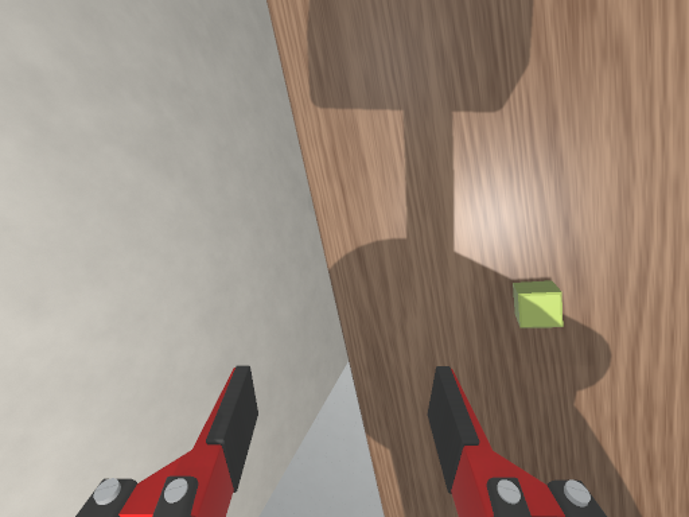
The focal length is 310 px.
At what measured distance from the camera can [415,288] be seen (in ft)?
0.596

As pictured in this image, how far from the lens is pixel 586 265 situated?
0.492 ft

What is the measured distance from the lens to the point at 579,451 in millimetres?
174

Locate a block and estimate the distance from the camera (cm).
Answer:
[537, 304], 14.5 cm

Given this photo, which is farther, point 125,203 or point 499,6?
point 125,203

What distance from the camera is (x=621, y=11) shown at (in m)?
0.124

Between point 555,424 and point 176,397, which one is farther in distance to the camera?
point 176,397

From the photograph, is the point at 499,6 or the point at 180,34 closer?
the point at 499,6

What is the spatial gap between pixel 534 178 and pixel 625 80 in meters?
0.048

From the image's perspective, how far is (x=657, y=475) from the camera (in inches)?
6.45

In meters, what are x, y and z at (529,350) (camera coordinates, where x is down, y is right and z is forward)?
(0.050, 0.100, 0.169)

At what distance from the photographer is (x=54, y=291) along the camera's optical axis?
317 mm

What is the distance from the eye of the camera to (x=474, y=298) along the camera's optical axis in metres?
0.172

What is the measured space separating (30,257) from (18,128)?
0.128 meters

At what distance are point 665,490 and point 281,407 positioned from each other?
58.8 cm

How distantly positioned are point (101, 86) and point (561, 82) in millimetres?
485

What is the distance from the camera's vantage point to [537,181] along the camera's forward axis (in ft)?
0.485

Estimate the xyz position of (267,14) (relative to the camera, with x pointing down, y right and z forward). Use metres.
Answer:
(-0.609, -0.193, 0.777)
